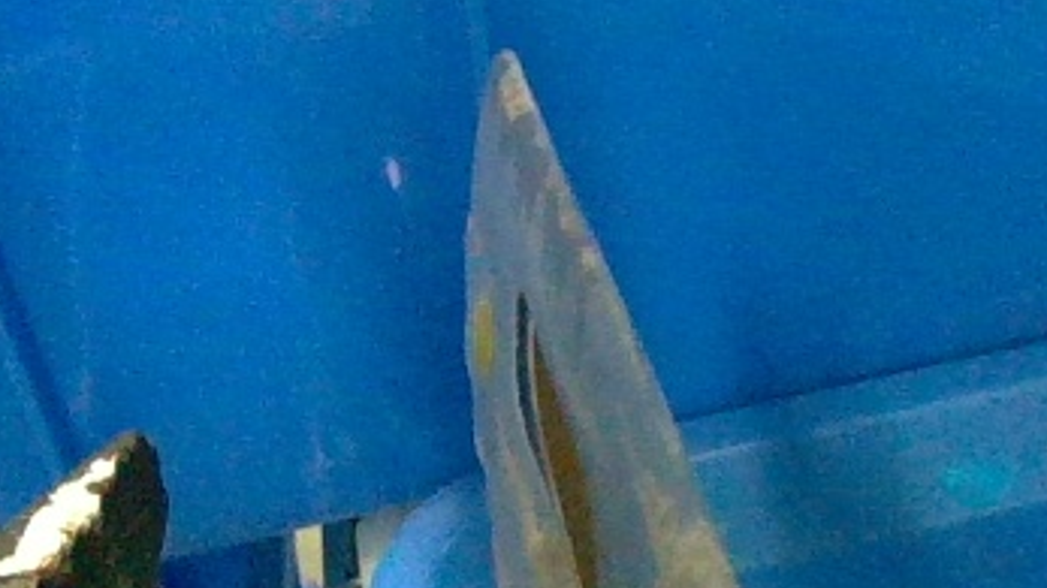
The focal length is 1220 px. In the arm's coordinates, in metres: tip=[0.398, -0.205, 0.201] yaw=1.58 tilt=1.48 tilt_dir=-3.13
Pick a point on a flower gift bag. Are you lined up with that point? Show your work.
Flower gift bag: at (580, 474)
Spot straight below the gripper: (670, 468)
Error right in the image ≈ -0.008 m
Error up in the image ≈ 0.012 m
Image right, in the arm's axes = (cos(yaw), sin(yaw)) = (cos(1.58), sin(1.58)) = (-0.009, 1.000)
Image up, in the arm's axes = (-sin(yaw), cos(yaw)) = (-1.000, -0.009)
Move = error right × image right + error up × image up = -0.008 × (-0.009, 1.000) + 0.012 × (-1.000, -0.009) = (-0.012, -0.008) m
Goal = tip + move = (0.398, -0.205) + (-0.012, -0.008) = (0.386, -0.213) m
Length of the move = √((-0.012)² + (-0.008)²) = 0.014 m
Lined up (within 0.02 m)? 0.014 < 0.02, so yes
